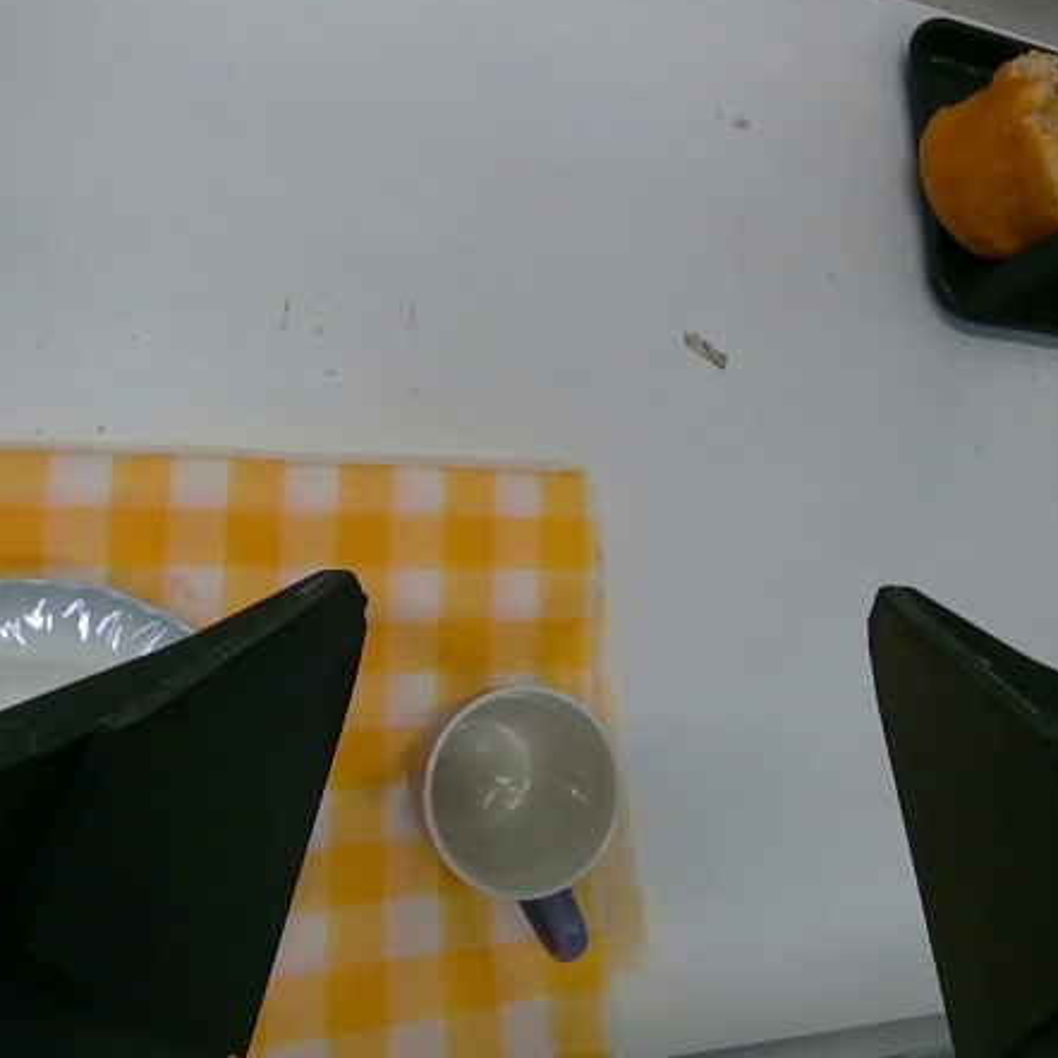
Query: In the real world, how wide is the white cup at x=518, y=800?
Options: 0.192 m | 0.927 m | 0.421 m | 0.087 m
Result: 0.087 m
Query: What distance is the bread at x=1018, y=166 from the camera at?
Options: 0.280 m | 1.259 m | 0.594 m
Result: 0.594 m
